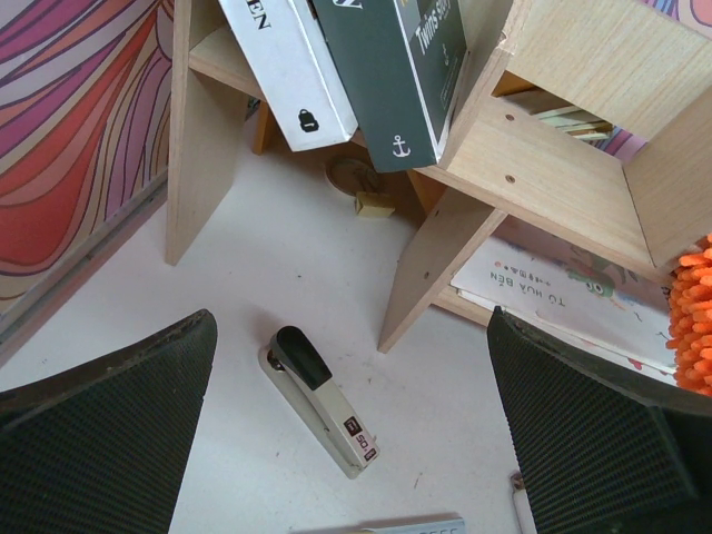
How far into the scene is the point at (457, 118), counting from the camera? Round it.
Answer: The distance between the camera and the point at (457, 118) comes out to 28 centimeters.
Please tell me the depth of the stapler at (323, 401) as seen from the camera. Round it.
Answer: The distance from the camera to the stapler at (323, 401) is 39 centimeters.
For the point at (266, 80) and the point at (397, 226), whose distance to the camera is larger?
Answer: Measured from the camera, the farther of the point at (266, 80) and the point at (397, 226) is the point at (397, 226).
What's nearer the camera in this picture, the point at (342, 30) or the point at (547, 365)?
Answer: Between the point at (342, 30) and the point at (547, 365), the one more in the foreground is the point at (547, 365).
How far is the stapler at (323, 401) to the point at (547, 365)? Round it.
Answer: The real-world distance between the stapler at (323, 401) and the point at (547, 365) is approximately 31 centimeters.
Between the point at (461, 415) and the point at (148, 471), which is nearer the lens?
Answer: In the comparison between the point at (148, 471) and the point at (461, 415), the closer to the camera is the point at (148, 471).
